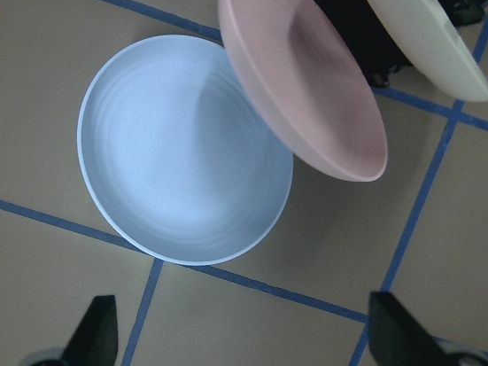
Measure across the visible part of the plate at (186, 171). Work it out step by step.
Real span ≈ 21.7 cm
Opposite edges: (114, 56), (241, 252)
Span in the image = √((241 − 114)² + (252 − 56)²) = 234 px
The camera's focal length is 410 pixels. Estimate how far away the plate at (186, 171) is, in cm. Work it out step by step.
Depth = focal length × real span / span in the image = 410 × 21.7 / 234 = 38.0 cm
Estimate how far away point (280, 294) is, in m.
0.44
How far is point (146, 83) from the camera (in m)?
0.40
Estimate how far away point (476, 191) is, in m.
0.44
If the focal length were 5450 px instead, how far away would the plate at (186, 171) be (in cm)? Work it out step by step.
Depth = focal length × real span / span in the image = 5450 × 21.7 / 234 = 505.4 cm
